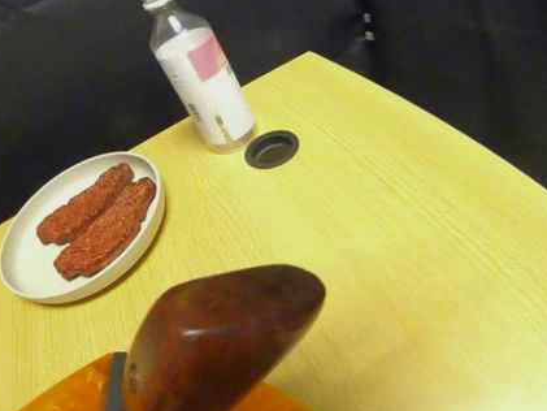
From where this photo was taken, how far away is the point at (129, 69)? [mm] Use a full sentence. The point at (129, 69) is at a depth of 539 millimetres.
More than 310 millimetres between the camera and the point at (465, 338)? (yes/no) No.
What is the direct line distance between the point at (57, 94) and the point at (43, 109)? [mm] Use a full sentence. As the crow flies, the point at (57, 94) to the point at (43, 109) is 33 millimetres.
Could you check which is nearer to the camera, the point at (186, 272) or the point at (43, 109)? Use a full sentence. From the camera's viewpoint, the closer of the point at (186, 272) and the point at (43, 109) is the point at (186, 272).
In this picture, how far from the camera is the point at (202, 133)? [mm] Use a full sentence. The point at (202, 133) is at a depth of 397 millimetres.
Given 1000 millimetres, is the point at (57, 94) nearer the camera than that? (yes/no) Yes.
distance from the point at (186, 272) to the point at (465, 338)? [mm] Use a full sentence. Taking depth into account, the point at (186, 272) and the point at (465, 338) are 211 millimetres apart.
